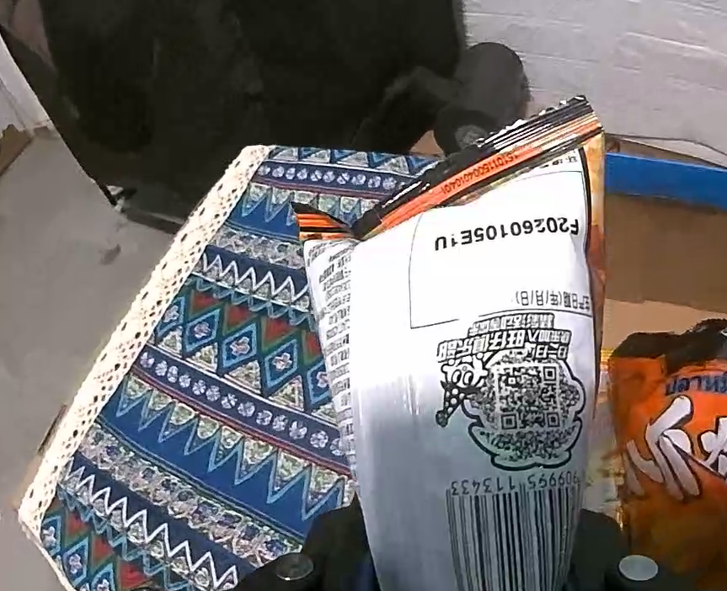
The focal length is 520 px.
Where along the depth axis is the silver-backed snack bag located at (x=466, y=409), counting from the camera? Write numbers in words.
Eight centimetres
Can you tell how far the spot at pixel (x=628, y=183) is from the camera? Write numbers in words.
Twenty-four centimetres
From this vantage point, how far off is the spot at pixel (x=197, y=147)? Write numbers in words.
Sixty-five centimetres
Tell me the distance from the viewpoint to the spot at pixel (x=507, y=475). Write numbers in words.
Seven centimetres
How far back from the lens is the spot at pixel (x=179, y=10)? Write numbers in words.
Forty-seven centimetres
